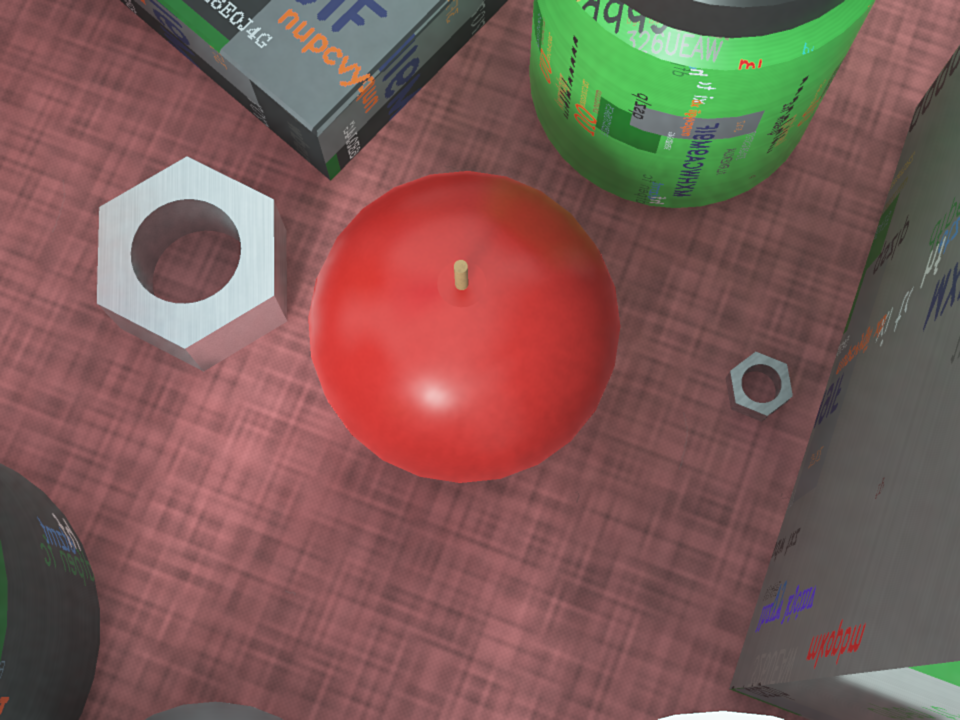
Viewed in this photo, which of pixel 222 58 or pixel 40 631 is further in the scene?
pixel 222 58

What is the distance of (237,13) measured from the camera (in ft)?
1.009

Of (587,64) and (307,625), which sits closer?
(587,64)

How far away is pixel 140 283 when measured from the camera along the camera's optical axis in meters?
0.299

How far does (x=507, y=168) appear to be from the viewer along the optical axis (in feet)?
1.072

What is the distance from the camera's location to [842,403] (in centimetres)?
28.3

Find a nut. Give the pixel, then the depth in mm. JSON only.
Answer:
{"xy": [772, 372], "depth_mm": 309}

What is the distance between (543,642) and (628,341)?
0.233 feet

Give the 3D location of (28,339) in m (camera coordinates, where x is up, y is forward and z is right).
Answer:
(0.005, 0.317, -0.104)

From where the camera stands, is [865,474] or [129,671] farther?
[129,671]

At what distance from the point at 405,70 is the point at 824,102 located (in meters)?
0.101

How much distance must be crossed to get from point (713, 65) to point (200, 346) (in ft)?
0.411

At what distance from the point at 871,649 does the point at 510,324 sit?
0.312 ft

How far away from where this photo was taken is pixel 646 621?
0.300m

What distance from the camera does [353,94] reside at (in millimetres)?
302

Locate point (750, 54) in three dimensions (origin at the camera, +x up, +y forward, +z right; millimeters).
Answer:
(55, 249, 49)

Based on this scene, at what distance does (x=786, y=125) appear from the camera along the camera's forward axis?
0.941 ft

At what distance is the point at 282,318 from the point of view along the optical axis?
1.029 ft
